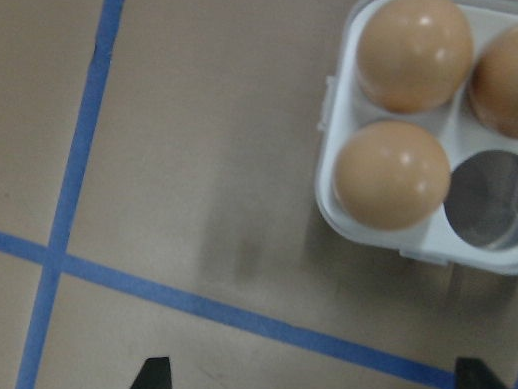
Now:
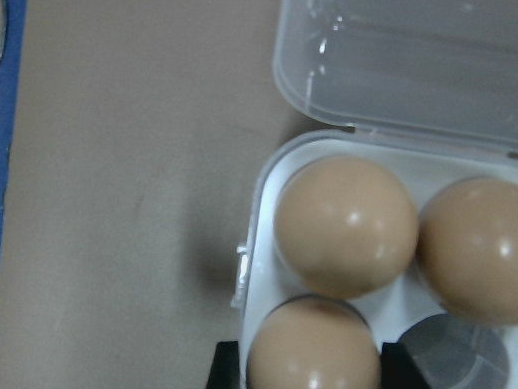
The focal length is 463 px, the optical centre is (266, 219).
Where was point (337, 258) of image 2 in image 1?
[413, 57]
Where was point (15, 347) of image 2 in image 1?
[105, 178]
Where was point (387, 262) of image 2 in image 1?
[452, 65]
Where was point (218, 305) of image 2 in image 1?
[284, 155]
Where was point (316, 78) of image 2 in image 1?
out of view
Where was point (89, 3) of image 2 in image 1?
out of view
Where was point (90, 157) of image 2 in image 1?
[190, 16]
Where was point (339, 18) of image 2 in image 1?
out of view
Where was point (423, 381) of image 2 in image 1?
on the gripper
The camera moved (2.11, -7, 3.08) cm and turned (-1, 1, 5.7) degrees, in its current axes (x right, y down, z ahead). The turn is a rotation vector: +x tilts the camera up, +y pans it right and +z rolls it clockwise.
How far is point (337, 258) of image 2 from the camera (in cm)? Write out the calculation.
Match in image 1: (413, 57)
Lens distortion: small
Without the rotation = (413, 57) rotated by (1, -1, -5.7) degrees = (388, 35)
Disparity in y = 35 − 258 = -223 px
Pixels from centre = 35 − 219 = -184 px
Depth = (focal length × move down − pixels from centre × move ahead) / disparity = (463 × (-7) − (-184) × 3.08) / (-223) = (-3241 − (-566.72)) / (-223) = -2674.28 / (-223) = 12.0 cm
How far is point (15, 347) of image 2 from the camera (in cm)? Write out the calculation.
Match in image 1: (105, 178)
Lens distortion: small
Without the rotation = (105, 178) rotated by (1, -1, -5.7) degrees = (92, 186)
Disparity in y = 186 − 347 = -161 px
Pixels from centre = 186 − 219 = -33 px
Depth = (focal length × move down − pixels from centre × move ahead) / disparity = (463 × (-7) − (-33) × 3.08) / (-161) = (-3241 − (-101.64)) / (-161) = -3139.36 / (-161) = 19.5 cm
